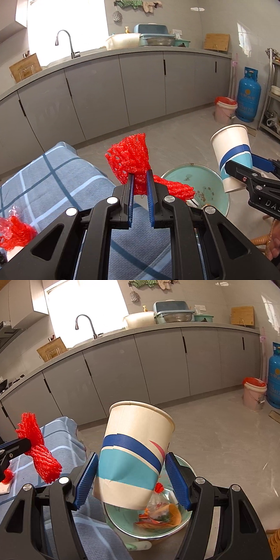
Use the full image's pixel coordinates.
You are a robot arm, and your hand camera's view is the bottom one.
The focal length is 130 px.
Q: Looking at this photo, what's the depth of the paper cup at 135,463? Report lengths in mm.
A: 95 millimetres
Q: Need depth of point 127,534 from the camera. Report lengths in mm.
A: 192 millimetres
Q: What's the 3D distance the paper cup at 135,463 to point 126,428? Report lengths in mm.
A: 28 millimetres
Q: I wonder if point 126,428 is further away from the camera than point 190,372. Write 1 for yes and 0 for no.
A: 0
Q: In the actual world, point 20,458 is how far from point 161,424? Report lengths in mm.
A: 450 millimetres
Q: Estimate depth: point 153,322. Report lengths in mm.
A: 868 millimetres
